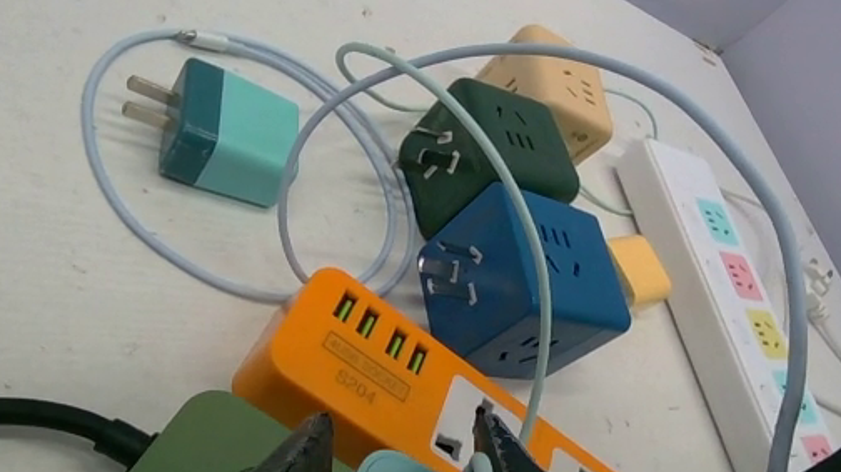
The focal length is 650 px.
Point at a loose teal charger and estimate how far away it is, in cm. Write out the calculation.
Pixel: (224, 135)
Endpoints: (168, 115), (290, 151)
Apparent size = sqrt((290 - 168)^2 + (151 - 115)^2) = 127 px
True size ≈ 4.3 cm
Depth = focal length * true size / apparent size = 650 * 4.3 / 127 = 22.0 cm
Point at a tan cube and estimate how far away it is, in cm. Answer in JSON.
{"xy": [566, 75], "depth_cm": 33.9}
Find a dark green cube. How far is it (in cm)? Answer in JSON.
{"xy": [519, 120], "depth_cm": 28.8}
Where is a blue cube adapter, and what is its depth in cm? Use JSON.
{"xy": [524, 292], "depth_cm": 23.5}
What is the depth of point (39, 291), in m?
0.189
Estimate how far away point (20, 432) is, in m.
0.171
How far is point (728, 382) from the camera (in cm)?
37.5
